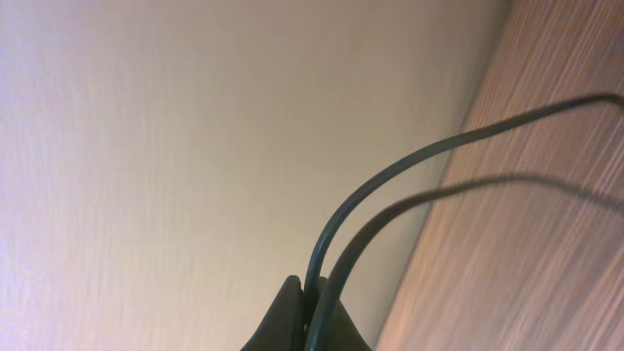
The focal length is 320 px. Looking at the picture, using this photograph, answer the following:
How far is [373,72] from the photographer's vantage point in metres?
0.26

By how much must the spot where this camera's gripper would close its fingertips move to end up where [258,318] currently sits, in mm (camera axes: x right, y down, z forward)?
(-42, 86, 171)

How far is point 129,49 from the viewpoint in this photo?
0.594 ft

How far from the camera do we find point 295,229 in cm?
26.1

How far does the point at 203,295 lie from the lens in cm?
23.8

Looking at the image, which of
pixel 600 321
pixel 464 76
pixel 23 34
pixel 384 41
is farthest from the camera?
pixel 464 76

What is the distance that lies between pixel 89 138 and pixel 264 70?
11.6cm

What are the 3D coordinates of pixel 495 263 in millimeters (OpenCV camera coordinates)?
(147, 70, 247)

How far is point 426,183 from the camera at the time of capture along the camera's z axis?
31.0 cm

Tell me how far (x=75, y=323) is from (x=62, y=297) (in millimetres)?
20

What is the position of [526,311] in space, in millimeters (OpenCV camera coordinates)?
(154, 97, 222)

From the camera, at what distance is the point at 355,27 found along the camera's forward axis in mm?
242

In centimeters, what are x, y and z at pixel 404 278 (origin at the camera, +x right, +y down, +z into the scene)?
(9.5, 10.4, 31.6)

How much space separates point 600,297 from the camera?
0.632ft

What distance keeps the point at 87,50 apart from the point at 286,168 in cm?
14.2

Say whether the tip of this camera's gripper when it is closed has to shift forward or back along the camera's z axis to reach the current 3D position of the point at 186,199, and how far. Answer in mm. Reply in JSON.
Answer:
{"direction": "forward", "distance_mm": 121}

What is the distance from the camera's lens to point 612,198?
0.20 metres

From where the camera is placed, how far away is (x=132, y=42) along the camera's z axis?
181 millimetres

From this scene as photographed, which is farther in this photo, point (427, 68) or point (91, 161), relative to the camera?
point (427, 68)

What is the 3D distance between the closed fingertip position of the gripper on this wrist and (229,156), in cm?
14.6

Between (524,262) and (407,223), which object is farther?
(407,223)

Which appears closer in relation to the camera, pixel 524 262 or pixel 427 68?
pixel 524 262

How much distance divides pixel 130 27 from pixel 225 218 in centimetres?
13.4

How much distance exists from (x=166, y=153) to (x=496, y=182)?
257mm

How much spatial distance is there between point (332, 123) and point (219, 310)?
0.566 ft

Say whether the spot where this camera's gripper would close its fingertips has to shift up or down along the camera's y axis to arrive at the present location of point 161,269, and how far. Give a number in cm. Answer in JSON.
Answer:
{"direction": "down", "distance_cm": 3.1}

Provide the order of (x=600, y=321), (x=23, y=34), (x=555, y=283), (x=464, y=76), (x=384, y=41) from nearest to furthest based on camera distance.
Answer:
1. (x=23, y=34)
2. (x=600, y=321)
3. (x=555, y=283)
4. (x=384, y=41)
5. (x=464, y=76)
